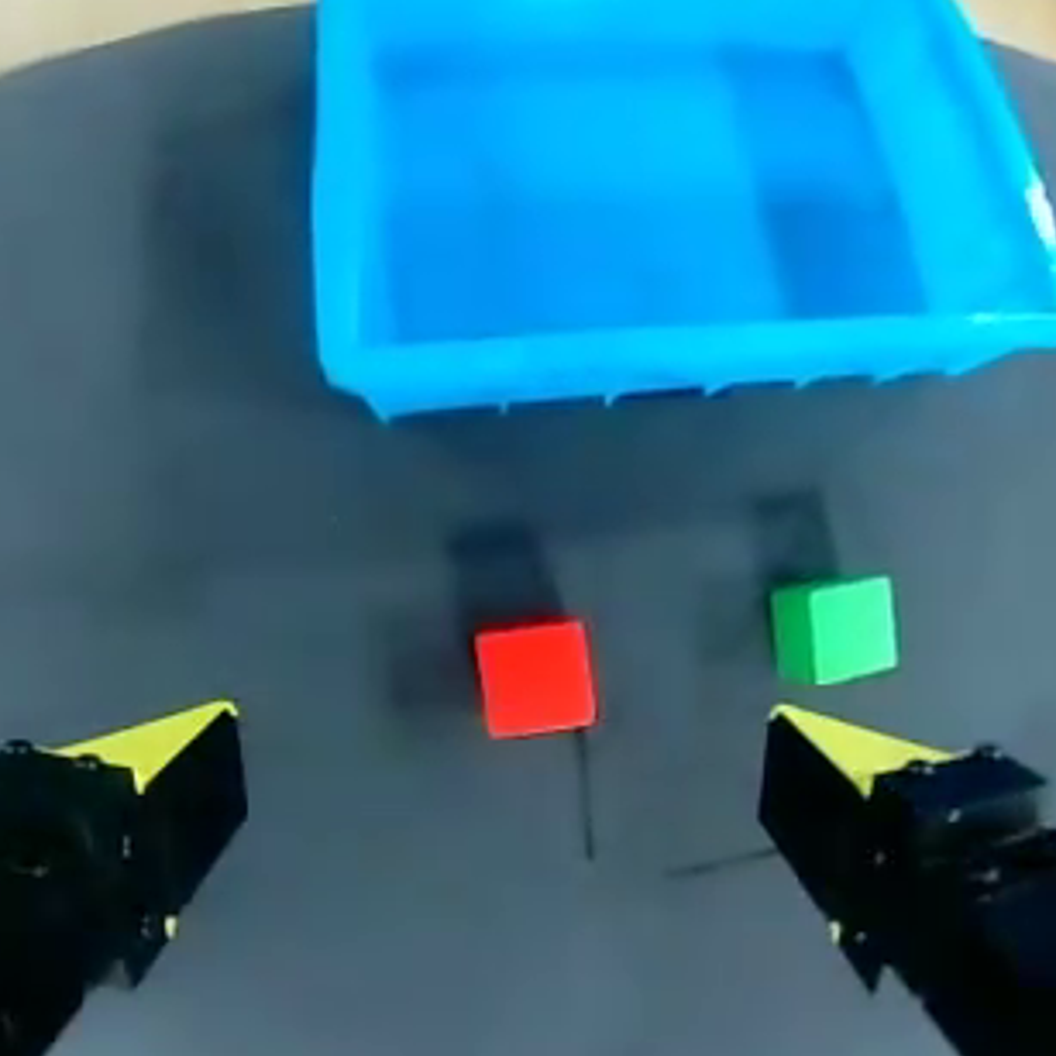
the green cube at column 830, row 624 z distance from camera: 7.7 in.
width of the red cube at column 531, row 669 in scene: 1.2 in.
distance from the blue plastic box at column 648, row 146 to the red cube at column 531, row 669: 7.3 in.
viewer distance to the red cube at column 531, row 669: 7.6 in.
